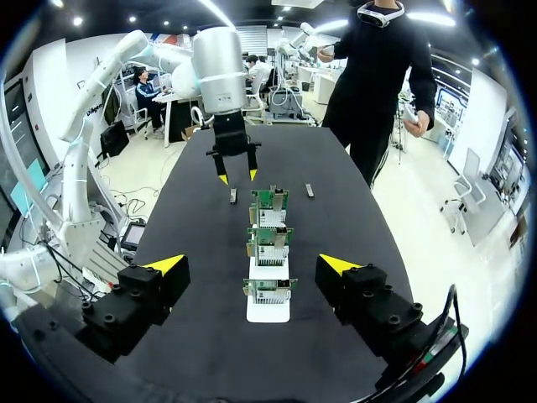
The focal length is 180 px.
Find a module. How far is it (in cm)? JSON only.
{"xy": [267, 245], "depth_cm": 26.8}
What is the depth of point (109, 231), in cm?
108.0
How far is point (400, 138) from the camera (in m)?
2.063
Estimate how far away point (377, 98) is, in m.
0.635
